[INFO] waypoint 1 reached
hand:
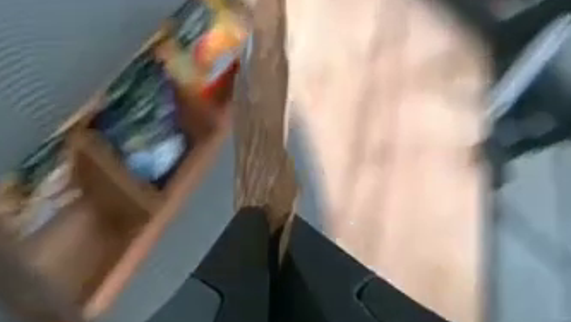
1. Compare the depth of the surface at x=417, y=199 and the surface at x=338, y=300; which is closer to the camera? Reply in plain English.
When the surface at x=417, y=199 and the surface at x=338, y=300 are compared by distance to the camera, the closer is the surface at x=338, y=300.
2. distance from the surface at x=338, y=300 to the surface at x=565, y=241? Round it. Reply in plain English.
distance from the surface at x=338, y=300 to the surface at x=565, y=241 is roughly 107 inches
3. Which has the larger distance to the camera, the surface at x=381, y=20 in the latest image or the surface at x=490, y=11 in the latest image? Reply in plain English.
When the surface at x=381, y=20 in the latest image and the surface at x=490, y=11 in the latest image are compared by camera distance, the farther is the surface at x=490, y=11 in the latest image.
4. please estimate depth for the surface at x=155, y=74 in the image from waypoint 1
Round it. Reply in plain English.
The estimated depth of the surface at x=155, y=74 in the image from waypoint 1 from the camera is 13 inches.
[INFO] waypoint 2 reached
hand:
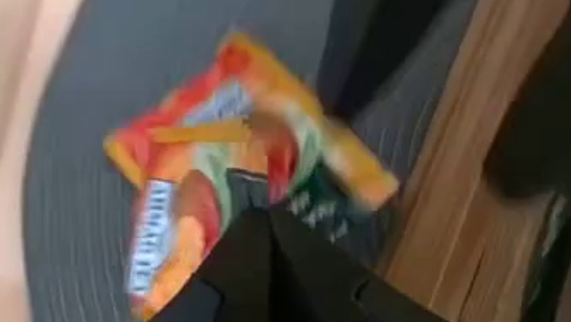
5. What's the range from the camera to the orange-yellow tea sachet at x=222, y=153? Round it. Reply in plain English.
The range from the camera to the orange-yellow tea sachet at x=222, y=153 is 7 inches.
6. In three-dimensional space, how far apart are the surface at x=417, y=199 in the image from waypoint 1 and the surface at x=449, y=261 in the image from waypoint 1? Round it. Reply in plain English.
Going straight from the surface at x=417, y=199 in the image from waypoint 1 to the surface at x=449, y=261 in the image from waypoint 1 covers 3 inches.
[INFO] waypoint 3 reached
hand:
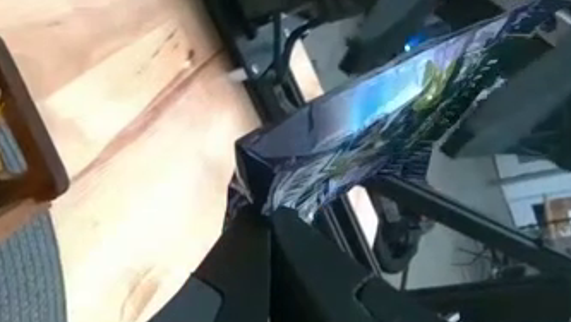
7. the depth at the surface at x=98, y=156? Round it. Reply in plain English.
The surface at x=98, y=156 sits 13 inches from the camera.
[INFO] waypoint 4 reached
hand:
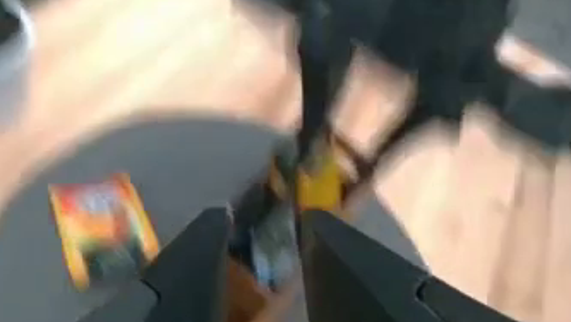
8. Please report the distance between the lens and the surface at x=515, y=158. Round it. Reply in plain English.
From where the picture was taken, the surface at x=515, y=158 is about 27 inches away.
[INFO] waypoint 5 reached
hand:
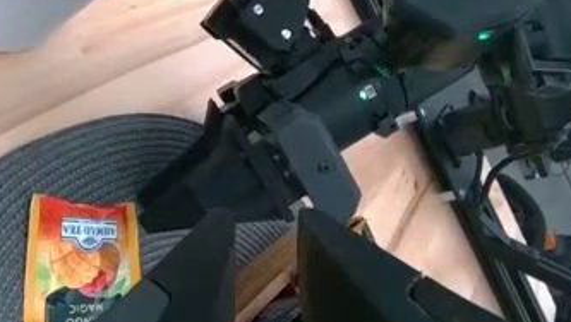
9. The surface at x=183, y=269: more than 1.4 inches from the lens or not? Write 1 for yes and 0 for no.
1
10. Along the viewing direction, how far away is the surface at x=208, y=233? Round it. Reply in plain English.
The z-distance from the camera to the surface at x=208, y=233 is 4 inches.
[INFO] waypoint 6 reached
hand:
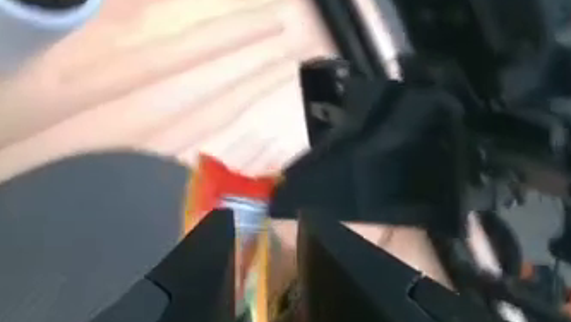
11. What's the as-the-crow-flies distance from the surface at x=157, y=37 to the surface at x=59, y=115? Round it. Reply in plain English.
Straight-line distance, the surface at x=157, y=37 to the surface at x=59, y=115: 5 inches.
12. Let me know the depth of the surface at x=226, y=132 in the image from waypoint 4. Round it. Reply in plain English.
From the lens, the surface at x=226, y=132 in the image from waypoint 4 is about 21 inches away.
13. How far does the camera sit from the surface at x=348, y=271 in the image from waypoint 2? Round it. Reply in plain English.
From where the picture was taken, the surface at x=348, y=271 in the image from waypoint 2 is about 3 inches away.
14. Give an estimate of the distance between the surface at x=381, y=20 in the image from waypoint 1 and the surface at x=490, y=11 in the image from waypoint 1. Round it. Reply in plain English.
A string stretched from the surface at x=381, y=20 in the image from waypoint 1 to the surface at x=490, y=11 in the image from waypoint 1 would measure 9 inches.
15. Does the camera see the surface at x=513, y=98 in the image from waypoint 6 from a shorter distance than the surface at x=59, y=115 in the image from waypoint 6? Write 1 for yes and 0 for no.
1
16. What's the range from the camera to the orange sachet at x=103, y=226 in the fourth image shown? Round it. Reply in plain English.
The orange sachet at x=103, y=226 in the fourth image shown is at a depth of 16 inches.
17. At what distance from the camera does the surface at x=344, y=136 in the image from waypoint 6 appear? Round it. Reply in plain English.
The surface at x=344, y=136 in the image from waypoint 6 has a depth from the camera of 10 inches.
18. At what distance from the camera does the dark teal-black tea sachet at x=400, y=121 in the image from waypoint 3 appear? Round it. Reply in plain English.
From the lens, the dark teal-black tea sachet at x=400, y=121 in the image from waypoint 3 is about 5 inches away.
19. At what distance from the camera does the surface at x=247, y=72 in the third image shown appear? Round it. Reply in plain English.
The surface at x=247, y=72 in the third image shown lies at roughly 20 inches from the camera.
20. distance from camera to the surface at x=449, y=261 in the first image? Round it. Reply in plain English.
Relative to the camera, the surface at x=449, y=261 in the first image sits at a depth of 22 inches.
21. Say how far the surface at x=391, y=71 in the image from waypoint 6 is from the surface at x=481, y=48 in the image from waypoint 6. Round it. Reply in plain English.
Measured in 3D, the distance from the surface at x=391, y=71 in the image from waypoint 6 to the surface at x=481, y=48 in the image from waypoint 6 is 21 inches.
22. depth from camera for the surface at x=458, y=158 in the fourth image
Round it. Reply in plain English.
From where the picture was taken, the surface at x=458, y=158 in the fourth image is about 25 inches away.
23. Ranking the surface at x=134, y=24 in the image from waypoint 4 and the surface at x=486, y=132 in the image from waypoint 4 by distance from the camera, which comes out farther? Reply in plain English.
For the surface at x=134, y=24 in the image from waypoint 4 versus the surface at x=486, y=132 in the image from waypoint 4, the deeper object is the surface at x=486, y=132 in the image from waypoint 4.
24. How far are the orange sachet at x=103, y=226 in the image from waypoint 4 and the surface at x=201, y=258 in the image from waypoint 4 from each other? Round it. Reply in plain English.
Going straight from the orange sachet at x=103, y=226 in the image from waypoint 4 to the surface at x=201, y=258 in the image from waypoint 4 covers 14 inches.
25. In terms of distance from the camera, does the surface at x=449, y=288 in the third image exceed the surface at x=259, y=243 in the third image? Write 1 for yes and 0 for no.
1
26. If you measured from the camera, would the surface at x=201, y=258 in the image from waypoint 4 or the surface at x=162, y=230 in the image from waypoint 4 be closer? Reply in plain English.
Looking at the surface at x=201, y=258 in the image from waypoint 4 and the surface at x=162, y=230 in the image from waypoint 4, what sits nearer the lens is the surface at x=201, y=258 in the image from waypoint 4.
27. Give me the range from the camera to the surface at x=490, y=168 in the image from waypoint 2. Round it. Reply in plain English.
The photo places the surface at x=490, y=168 in the image from waypoint 2 at a depth of 4 inches.
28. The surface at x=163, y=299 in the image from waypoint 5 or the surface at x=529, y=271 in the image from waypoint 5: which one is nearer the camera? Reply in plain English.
Looking at the surface at x=163, y=299 in the image from waypoint 5 and the surface at x=529, y=271 in the image from waypoint 5, what sits nearer the lens is the surface at x=163, y=299 in the image from waypoint 5.
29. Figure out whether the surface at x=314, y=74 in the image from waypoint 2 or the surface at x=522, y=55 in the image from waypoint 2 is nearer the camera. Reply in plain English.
Out of the surface at x=522, y=55 in the image from waypoint 2 and the surface at x=314, y=74 in the image from waypoint 2, closest to the camera is the surface at x=522, y=55 in the image from waypoint 2.
